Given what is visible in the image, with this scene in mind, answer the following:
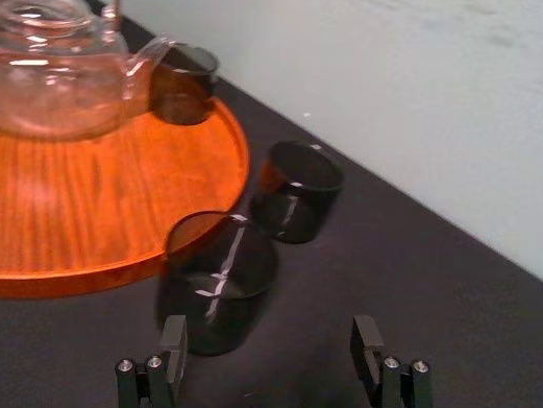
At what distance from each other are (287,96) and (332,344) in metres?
0.333

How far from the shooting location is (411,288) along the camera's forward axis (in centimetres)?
33.8

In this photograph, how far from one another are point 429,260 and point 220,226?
0.214 meters

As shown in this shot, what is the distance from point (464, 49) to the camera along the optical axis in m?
0.386

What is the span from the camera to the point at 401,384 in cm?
15.1

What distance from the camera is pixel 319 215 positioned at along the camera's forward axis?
1.055 ft

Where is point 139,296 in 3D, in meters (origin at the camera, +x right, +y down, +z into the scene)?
(-0.084, 0.059, 0.256)

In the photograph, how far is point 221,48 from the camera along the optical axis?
546mm

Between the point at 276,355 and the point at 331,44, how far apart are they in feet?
1.129

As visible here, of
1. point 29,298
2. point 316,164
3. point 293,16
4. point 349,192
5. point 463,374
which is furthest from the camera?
point 293,16

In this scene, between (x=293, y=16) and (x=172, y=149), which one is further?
(x=293, y=16)

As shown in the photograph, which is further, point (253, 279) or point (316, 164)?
point (316, 164)

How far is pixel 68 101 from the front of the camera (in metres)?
0.323

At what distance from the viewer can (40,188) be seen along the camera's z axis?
0.297 m

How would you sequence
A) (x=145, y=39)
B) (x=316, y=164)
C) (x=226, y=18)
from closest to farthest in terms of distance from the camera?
(x=316, y=164), (x=226, y=18), (x=145, y=39)

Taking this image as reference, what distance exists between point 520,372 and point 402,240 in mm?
135

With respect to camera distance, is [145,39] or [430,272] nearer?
[430,272]

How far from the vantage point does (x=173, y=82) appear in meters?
0.390

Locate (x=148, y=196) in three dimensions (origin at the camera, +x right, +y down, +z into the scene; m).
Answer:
(-0.098, -0.006, 0.323)

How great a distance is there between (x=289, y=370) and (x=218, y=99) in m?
0.349

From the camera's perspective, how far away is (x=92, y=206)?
0.979 ft

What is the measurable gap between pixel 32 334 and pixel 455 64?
40.8cm

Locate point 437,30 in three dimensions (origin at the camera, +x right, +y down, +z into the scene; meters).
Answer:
(0.157, -0.164, 0.393)
